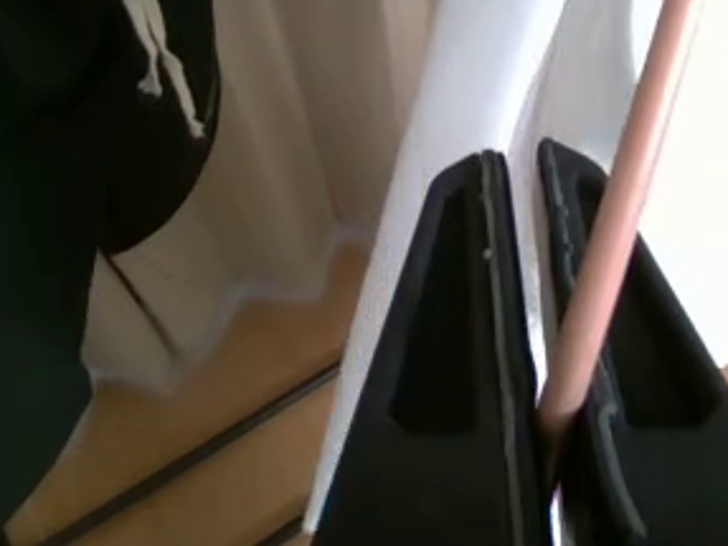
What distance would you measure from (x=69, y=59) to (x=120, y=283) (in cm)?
62.5

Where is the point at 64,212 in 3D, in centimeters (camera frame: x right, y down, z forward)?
(-16.9, -3.6, 49.1)

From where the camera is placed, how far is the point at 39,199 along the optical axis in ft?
1.524

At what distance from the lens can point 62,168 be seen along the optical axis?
0.478 meters

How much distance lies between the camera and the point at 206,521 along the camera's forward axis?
1210mm

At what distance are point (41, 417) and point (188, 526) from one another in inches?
28.84

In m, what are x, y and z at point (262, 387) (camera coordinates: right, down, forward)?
(-0.151, 0.170, 1.298)

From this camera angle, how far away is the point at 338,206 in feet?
4.388

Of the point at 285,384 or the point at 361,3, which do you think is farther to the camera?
the point at 285,384

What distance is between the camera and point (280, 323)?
1352 millimetres

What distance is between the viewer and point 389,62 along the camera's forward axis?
1028mm

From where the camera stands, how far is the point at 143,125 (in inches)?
22.14

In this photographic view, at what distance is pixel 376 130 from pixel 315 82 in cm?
11.9

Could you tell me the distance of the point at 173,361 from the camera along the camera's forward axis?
1262mm

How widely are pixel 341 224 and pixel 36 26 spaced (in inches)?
38.30

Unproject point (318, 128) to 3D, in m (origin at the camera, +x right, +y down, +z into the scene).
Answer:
(-0.062, -0.203, 1.160)

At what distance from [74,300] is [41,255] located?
2.10 inches

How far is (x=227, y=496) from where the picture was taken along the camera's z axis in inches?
48.11

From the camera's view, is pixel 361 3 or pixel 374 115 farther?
pixel 374 115

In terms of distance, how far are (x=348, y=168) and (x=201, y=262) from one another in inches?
9.91

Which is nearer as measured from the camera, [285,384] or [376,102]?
[376,102]
